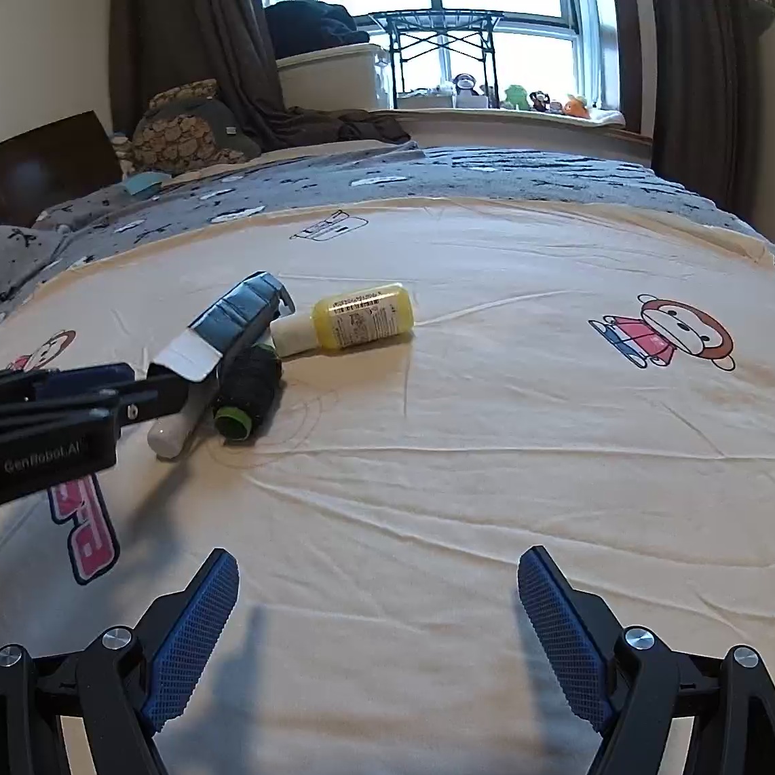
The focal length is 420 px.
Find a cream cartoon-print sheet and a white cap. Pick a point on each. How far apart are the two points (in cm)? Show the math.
Cream cartoon-print sheet: pixel (611, 387), depth ≈ 19.1 cm
White cap: pixel (294, 332), depth ≈ 22.7 cm
Gap across the image ≈ 17.1 cm
Depth gap = 22.7 − 19.1 = 3.6 cm
Straight-line distance = √(gap across the image² + depth gap²) = √(17.1² + 3.6²) = 17.5 cm
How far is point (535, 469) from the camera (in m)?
0.162
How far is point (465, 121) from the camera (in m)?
1.161
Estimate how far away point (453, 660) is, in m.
0.114
